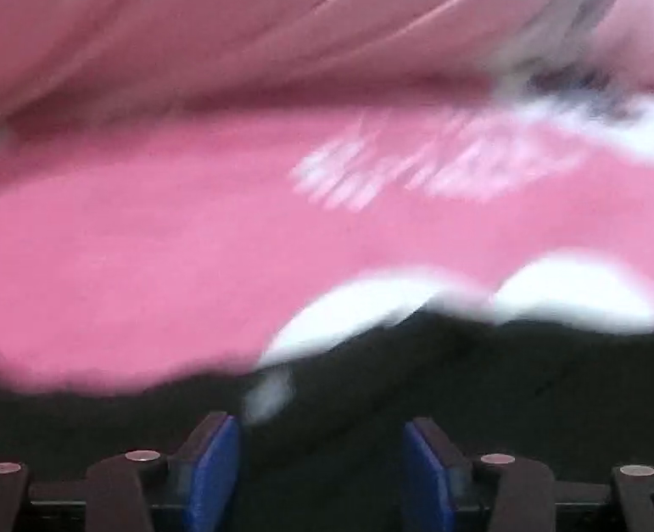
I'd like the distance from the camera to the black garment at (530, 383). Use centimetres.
About 23.4 centimetres
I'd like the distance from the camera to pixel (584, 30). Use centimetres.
About 53.5 centimetres
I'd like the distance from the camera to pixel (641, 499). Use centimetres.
About 8.3 centimetres
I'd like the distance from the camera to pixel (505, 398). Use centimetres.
About 22.8 centimetres
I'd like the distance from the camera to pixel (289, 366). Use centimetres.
About 23.7 centimetres
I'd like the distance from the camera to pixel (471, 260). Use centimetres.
About 31.3 centimetres
